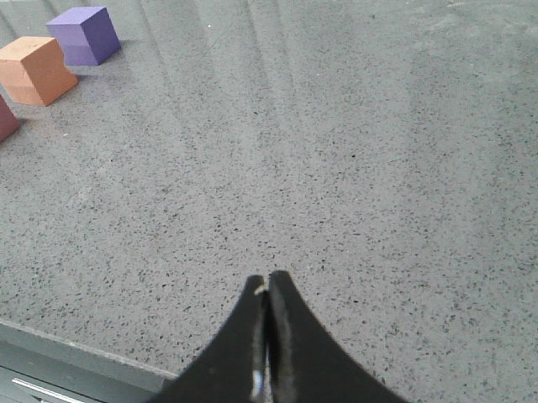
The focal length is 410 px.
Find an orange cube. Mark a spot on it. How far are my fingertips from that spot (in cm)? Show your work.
Where the fingertips would meet: at (274, 304), depth: about 11.7 cm
Orange cube: at (34, 75), depth: about 49.0 cm
Forward = object depth - fingertip depth = 49.0 - 11.7 = 37.3 cm
Right of the fingertips: about -28.1 cm
Down from the fingertips: about -17.1 cm
Distance = sqrt(forward^2 + right^2 + down^2) = sqrt(37.3^2 + (-28.1)^2 + (-17.1)^2) = 49.7 cm
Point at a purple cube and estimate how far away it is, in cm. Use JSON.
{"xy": [85, 33], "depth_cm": 56.1}
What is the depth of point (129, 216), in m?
0.335
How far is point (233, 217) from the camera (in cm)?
31.3
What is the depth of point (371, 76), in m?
0.436
